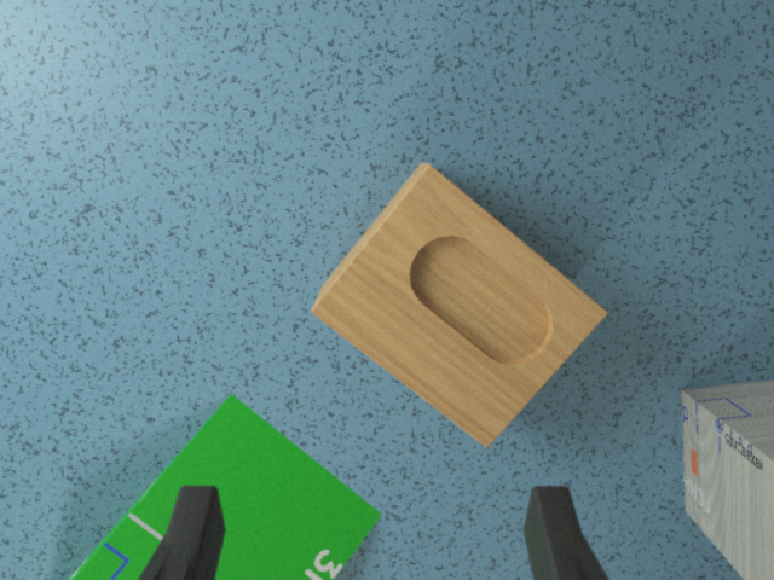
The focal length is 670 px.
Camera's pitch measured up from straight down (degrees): 11
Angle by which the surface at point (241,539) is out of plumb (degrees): 70
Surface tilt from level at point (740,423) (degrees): 90
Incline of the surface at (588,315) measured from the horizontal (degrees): 0
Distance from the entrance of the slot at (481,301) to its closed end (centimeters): 0.6
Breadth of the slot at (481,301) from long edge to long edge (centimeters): 3.3
